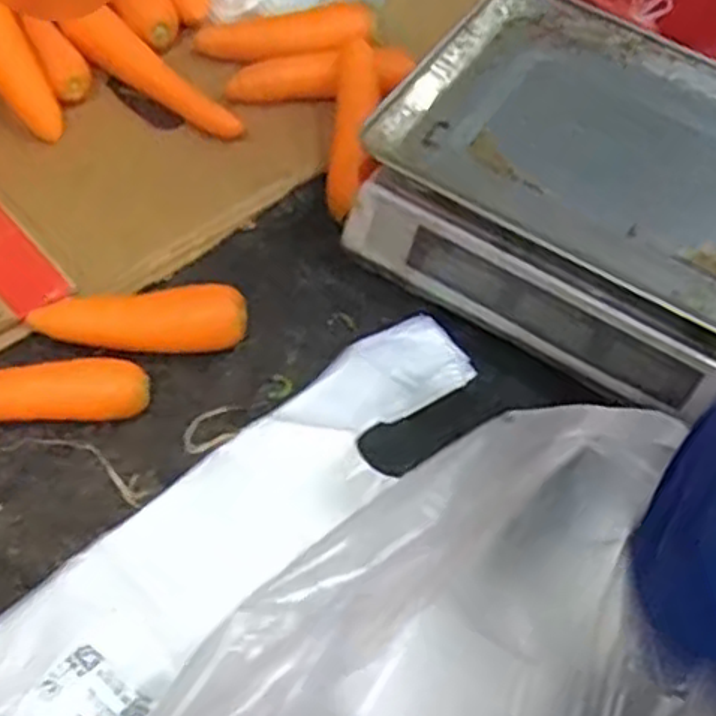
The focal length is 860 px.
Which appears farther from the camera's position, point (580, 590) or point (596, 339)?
point (596, 339)

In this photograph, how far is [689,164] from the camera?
2.008 ft

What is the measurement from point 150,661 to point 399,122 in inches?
14.68

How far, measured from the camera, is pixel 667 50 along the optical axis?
0.640 metres

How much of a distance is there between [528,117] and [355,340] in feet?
0.640

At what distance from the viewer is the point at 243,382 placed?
58.3 centimetres

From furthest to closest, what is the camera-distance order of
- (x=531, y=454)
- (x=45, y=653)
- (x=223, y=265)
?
(x=223, y=265) > (x=45, y=653) > (x=531, y=454)

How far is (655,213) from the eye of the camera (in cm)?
57.1

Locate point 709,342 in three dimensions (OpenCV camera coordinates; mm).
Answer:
(215, -9, 532)

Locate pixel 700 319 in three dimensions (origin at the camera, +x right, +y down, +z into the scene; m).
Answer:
(0.202, -0.022, 0.512)

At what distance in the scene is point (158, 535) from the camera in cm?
50.3

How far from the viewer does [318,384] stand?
1.895 feet

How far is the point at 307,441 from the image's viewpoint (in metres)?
0.553

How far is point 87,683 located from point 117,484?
4.87 inches

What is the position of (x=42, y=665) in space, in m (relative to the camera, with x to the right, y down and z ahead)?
(-0.169, 0.165, 0.452)

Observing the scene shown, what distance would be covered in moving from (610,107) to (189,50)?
339 mm

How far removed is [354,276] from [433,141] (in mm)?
112

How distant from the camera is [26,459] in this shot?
53.1cm

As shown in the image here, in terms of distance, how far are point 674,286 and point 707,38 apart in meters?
1.111

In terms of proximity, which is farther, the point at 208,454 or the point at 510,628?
the point at 208,454

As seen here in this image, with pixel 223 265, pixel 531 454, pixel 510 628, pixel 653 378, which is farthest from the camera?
pixel 223 265

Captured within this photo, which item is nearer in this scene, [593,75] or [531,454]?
[531,454]

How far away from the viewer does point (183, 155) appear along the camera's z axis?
2.237 feet
